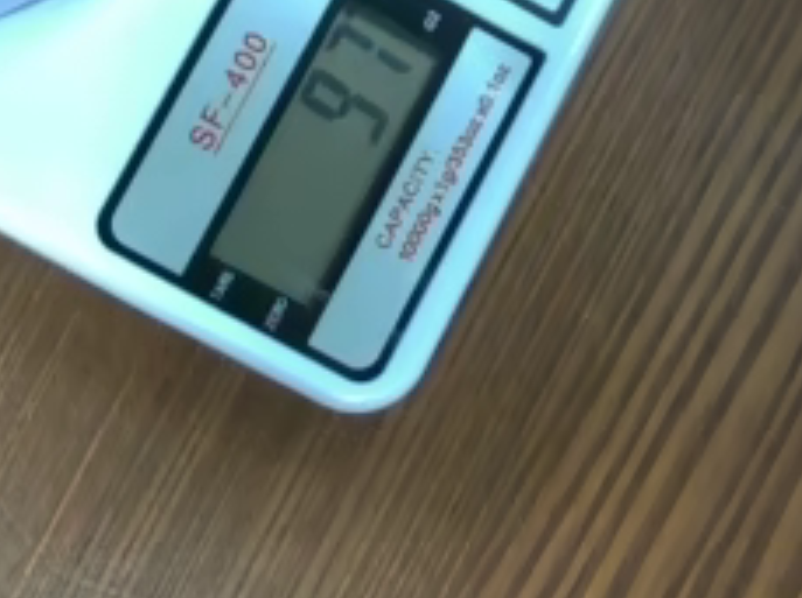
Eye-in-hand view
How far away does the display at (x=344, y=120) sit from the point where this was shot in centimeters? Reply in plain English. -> Roughly 20.0 cm.
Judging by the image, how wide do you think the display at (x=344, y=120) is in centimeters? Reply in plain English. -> My estimate is 2.0 cm.
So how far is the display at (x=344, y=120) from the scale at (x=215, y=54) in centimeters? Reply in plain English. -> They're about 2.5 cm apart.
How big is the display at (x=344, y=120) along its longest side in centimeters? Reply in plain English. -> My estimate is 5.0 cm.
